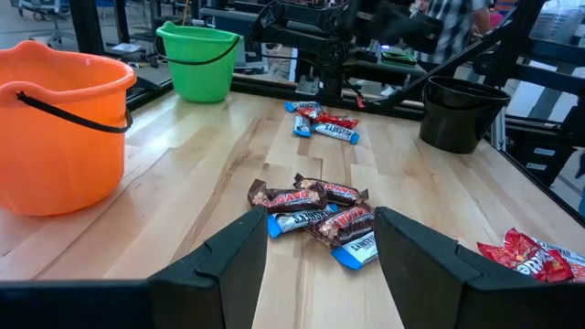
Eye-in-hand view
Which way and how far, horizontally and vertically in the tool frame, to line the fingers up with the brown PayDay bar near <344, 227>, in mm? right: 40 millimetres and down: 108 millimetres
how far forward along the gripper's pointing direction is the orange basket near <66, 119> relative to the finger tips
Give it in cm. 13.0 centimetres
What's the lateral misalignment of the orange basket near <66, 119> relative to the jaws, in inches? left: 7.4 inches
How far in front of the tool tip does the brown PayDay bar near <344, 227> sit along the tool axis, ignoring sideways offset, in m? 0.172 metres
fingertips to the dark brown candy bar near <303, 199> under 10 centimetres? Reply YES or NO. NO
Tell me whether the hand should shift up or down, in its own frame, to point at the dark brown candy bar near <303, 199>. down
